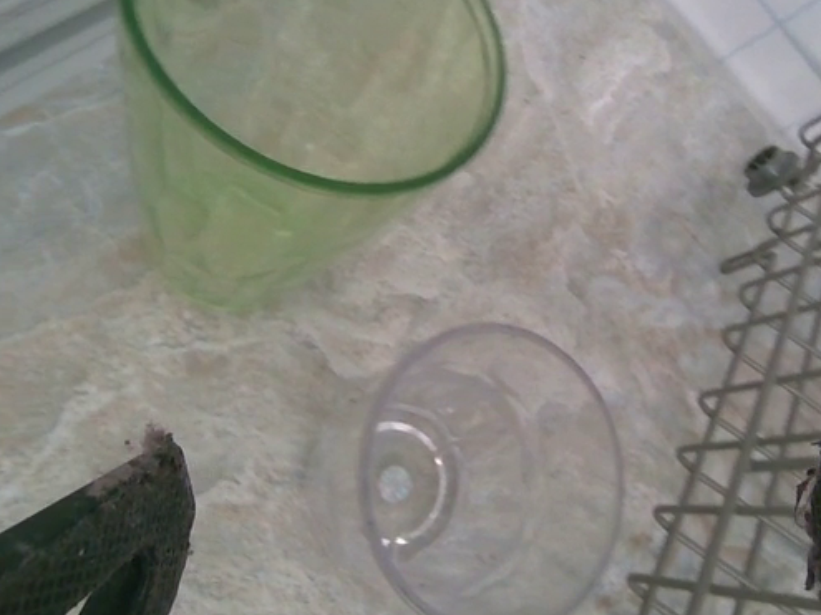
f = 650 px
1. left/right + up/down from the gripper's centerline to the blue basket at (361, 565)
Not in frame
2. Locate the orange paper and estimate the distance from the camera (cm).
No orange paper in this image
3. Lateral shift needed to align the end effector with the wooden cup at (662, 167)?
No wooden cup in view
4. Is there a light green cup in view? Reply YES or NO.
YES
